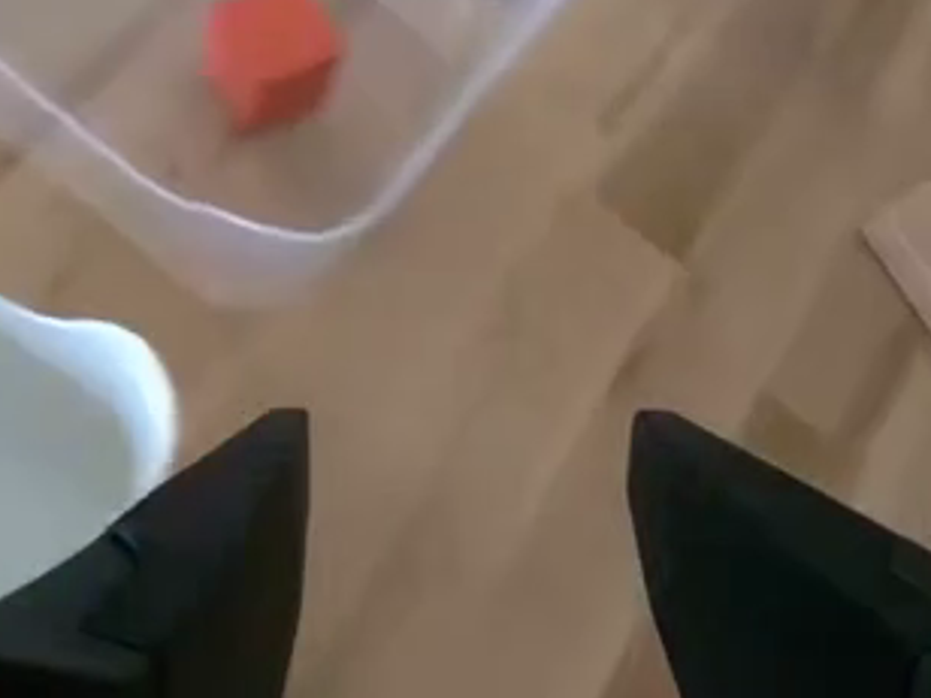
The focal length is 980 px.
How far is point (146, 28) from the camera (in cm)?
30.6
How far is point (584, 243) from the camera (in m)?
0.322
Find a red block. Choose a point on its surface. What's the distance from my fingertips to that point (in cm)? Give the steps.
Where the fingertips would meet: at (488, 460), depth ≈ 11.0 cm
Red block: at (273, 28), depth ≈ 28.1 cm
Forward = object depth - fingertip depth = 28.1 - 11.0 = 17.1 cm
Right of the fingertips ≈ -4.6 cm
Down from the fingertips ≈ -9.4 cm
Straight-line distance = sqrt(forward^2 + right^2 + down^2) = sqrt(17.1^2 + (-4.6)^2 + (-9.4)^2) = 20.0 cm
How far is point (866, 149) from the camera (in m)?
0.368
